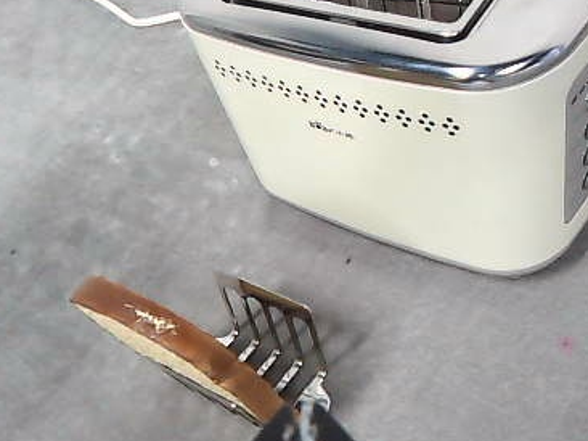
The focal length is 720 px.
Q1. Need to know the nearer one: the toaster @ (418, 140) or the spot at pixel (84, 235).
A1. toaster @ (418, 140)

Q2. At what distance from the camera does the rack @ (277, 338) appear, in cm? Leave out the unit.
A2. 49

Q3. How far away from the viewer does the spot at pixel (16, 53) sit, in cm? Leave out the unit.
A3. 83

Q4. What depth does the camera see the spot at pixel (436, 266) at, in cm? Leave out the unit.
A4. 49

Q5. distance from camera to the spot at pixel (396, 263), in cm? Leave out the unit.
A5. 51

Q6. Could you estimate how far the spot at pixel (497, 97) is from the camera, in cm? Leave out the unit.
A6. 34

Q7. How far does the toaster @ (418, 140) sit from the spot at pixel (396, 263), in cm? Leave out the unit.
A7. 14

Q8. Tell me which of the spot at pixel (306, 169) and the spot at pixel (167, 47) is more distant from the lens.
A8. spot at pixel (167, 47)

